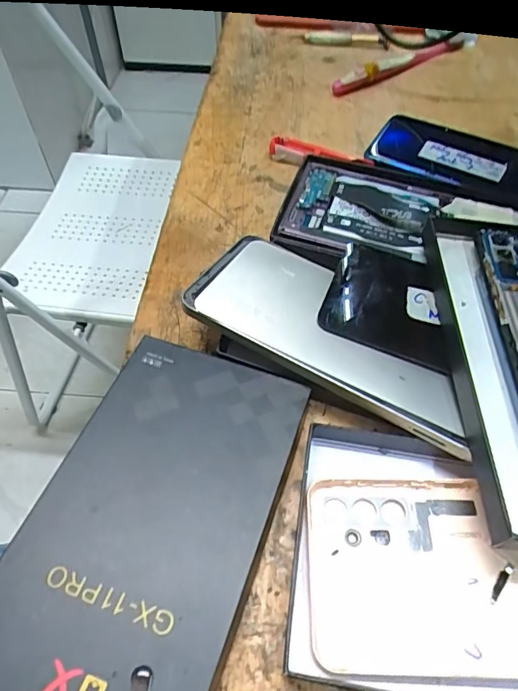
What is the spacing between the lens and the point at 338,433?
232 mm

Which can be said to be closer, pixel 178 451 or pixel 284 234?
pixel 178 451

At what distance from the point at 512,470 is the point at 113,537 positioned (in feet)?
0.55

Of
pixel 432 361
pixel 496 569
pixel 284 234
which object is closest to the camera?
pixel 496 569

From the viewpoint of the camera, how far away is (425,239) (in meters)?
0.29

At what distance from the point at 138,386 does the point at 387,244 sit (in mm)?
169

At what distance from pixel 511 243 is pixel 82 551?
26.7 centimetres

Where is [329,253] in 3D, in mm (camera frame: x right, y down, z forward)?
(43, -56, 294)

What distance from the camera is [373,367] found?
237 millimetres

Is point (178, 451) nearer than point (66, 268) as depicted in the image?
Yes

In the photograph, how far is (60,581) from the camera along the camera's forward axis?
0.19 metres

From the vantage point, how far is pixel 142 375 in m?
0.24

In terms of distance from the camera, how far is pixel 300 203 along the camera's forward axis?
0.32m

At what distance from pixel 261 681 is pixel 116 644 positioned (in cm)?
5.7

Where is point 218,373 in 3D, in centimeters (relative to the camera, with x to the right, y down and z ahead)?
(-2.0, 1.4, 24.4)

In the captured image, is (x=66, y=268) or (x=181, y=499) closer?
(x=181, y=499)

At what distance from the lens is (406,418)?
22.0 centimetres

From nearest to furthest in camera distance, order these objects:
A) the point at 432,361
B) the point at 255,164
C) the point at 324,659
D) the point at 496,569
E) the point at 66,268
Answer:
1. the point at 324,659
2. the point at 496,569
3. the point at 432,361
4. the point at 255,164
5. the point at 66,268

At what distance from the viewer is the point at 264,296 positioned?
0.840 ft

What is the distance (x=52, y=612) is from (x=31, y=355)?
100.2cm

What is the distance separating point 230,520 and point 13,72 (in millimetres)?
1333

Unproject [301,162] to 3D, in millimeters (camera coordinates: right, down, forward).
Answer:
(31, -134, 354)

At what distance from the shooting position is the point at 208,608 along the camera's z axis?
0.594ft
